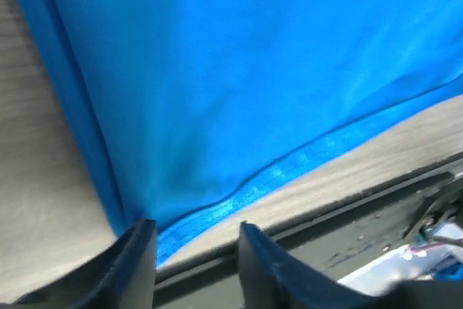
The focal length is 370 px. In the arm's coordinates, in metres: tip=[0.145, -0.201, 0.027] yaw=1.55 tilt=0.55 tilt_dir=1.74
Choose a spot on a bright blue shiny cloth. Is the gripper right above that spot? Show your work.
Bright blue shiny cloth: pixel (213, 77)
Spot straight below the gripper: (175, 200)
Error right in the picture: about 0.018 m
Error up in the picture: about 0.053 m
Picture right, in the arm's axes = (cos(yaw), sin(yaw)) = (cos(1.55), sin(1.55)) = (0.021, 1.000)
Picture up, in the arm's axes = (-sin(yaw), cos(yaw)) = (-1.000, 0.021)
Move = error right * picture right + error up * picture up = 0.018 * (0.021, 1.000) + 0.053 * (-1.000, 0.021) = (-0.053, 0.019) m
Goal = tip + move = (0.145, -0.201) + (-0.053, 0.019) = (0.092, -0.182) m
Length of the move = sqrt((-0.053)^2 + 0.019^2) = 0.056 m
Lined up (within 0.02 m)? 0.056 >= 0.02, so no
